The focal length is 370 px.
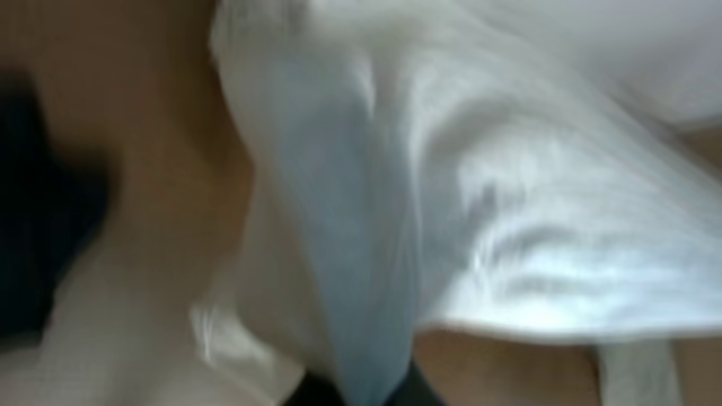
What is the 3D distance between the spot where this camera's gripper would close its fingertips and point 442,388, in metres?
0.503

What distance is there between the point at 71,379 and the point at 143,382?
37.2 cm

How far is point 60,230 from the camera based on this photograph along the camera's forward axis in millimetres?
268

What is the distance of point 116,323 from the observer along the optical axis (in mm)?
344

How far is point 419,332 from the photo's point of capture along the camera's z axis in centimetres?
51.0

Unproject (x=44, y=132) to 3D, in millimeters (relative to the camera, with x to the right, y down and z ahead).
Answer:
(-284, -63, 322)

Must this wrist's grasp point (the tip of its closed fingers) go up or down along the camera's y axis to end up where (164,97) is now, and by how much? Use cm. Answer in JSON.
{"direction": "up", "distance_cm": 14.2}

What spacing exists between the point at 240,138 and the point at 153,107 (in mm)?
88

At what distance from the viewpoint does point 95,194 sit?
0.292 m

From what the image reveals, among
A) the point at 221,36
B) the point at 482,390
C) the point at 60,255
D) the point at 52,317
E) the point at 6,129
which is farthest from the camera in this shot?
the point at 482,390

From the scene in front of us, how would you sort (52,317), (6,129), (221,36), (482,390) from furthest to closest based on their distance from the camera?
(482,390) → (221,36) → (52,317) → (6,129)

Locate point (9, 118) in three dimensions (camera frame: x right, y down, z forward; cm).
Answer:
(-29.0, -6.9, 29.7)

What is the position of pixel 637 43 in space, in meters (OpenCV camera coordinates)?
(0.442, -0.258, 0.584)

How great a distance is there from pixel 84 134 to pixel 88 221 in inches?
4.25

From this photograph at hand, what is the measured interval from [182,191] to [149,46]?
14.8cm

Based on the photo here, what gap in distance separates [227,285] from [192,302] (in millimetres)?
37

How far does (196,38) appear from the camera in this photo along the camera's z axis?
0.387 m

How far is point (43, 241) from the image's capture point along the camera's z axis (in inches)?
10.29

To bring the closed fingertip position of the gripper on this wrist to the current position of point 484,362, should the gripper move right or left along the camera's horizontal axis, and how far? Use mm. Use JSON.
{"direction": "right", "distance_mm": 189}

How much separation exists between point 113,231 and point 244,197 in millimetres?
126

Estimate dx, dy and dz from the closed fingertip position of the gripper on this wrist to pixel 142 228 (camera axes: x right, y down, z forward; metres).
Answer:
(-0.216, -0.009, 0.262)

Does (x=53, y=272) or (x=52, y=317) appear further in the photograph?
(x=52, y=317)

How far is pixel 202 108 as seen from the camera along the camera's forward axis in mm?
387

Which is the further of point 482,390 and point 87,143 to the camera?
point 482,390

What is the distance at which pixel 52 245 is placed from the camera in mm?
265

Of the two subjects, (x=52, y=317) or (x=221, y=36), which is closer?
(x=52, y=317)

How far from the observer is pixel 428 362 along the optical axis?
1.690ft
